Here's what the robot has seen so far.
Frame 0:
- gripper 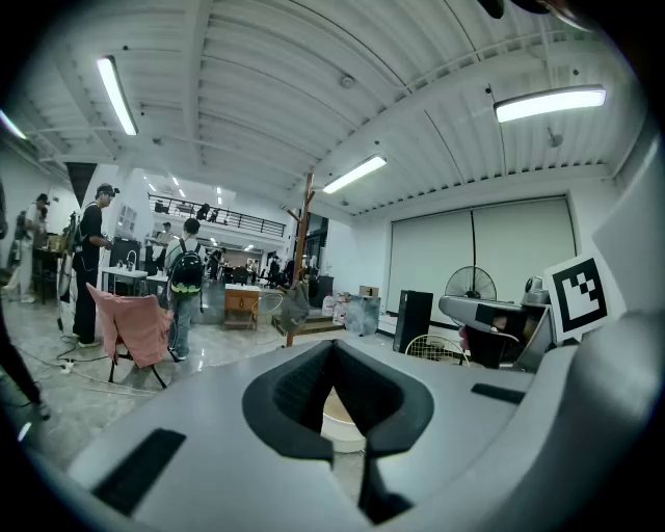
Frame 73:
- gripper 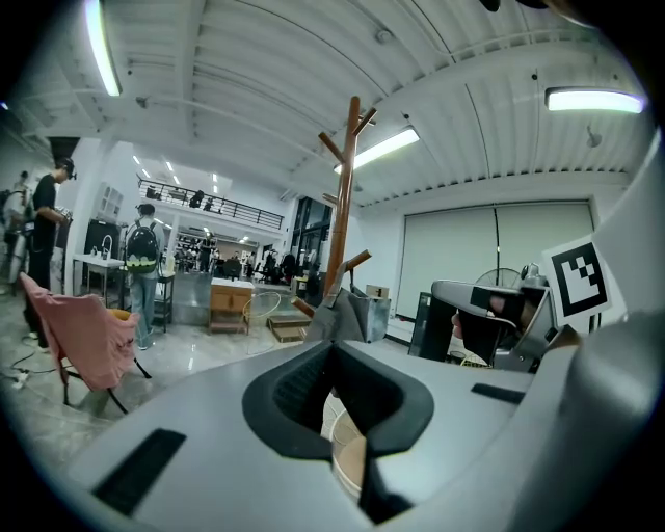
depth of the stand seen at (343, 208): 0.37 meters
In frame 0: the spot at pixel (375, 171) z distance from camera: 2.79 meters
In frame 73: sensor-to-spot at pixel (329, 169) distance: 2.96 meters
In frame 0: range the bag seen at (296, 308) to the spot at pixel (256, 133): 2.80 meters
